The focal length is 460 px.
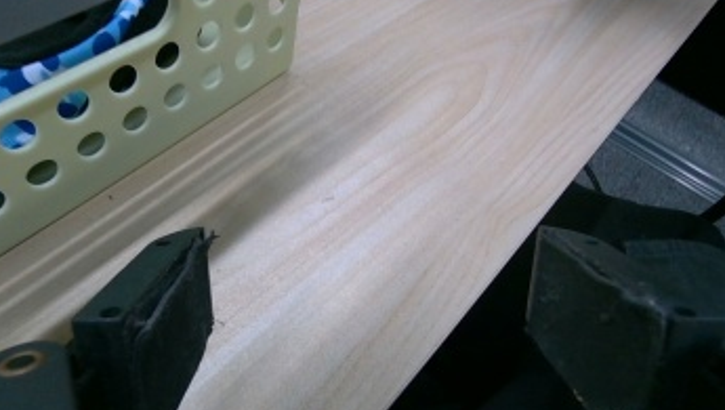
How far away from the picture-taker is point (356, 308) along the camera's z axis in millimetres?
138

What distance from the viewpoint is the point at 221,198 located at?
150 millimetres

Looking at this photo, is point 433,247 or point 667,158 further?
point 667,158

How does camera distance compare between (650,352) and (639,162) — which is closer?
(650,352)

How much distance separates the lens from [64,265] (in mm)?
127

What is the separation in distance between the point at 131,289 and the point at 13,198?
0.077 metres

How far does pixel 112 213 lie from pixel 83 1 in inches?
2.86

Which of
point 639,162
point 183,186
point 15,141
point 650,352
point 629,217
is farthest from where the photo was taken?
point 639,162

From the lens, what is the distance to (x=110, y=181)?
143 millimetres

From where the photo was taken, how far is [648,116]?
1299 mm

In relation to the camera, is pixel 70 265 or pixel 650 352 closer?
pixel 650 352

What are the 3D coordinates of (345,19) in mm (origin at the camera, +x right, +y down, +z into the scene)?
(-8, -88, 220)

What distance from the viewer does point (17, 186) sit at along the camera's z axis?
115 mm

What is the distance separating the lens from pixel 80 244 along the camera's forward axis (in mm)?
132

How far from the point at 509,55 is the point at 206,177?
6.15 inches

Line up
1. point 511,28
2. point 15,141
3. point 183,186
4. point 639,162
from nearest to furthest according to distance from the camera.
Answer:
1. point 15,141
2. point 183,186
3. point 511,28
4. point 639,162

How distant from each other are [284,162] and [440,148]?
0.062 m

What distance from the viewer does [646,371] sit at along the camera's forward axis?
67 millimetres

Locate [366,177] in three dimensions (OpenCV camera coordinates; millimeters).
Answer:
(1, -10, 167)

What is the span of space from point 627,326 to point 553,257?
0.066 feet

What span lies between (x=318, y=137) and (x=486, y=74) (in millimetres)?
90

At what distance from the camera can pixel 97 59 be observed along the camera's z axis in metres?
0.111

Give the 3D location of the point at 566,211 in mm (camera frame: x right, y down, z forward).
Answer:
(130, 4, 299)
